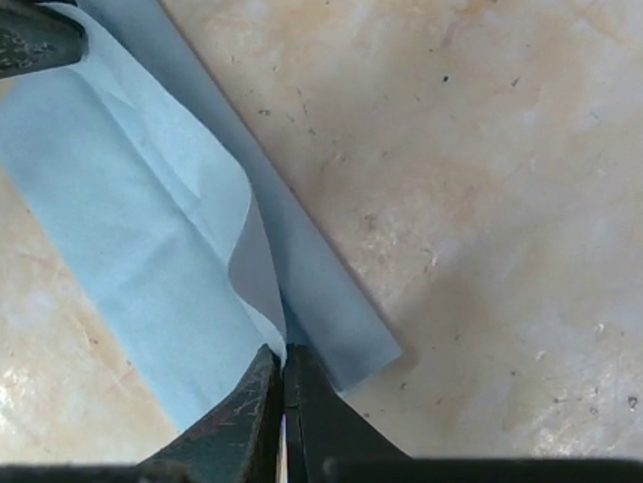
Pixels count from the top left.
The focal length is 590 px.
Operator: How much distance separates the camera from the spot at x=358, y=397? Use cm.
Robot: It's about 15.5 cm away.
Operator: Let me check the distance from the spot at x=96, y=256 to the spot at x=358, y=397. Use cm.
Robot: Looks like 8.8 cm.
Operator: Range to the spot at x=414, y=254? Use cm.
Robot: Close to 15.1 cm.
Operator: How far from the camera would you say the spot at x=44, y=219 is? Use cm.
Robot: Looks like 18.0 cm.
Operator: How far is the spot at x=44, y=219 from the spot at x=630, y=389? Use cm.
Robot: 17.0 cm
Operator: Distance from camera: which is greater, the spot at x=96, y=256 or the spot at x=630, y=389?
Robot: The spot at x=96, y=256 is further away.
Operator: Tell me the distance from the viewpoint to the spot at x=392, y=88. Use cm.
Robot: 15.3 cm, roughly.
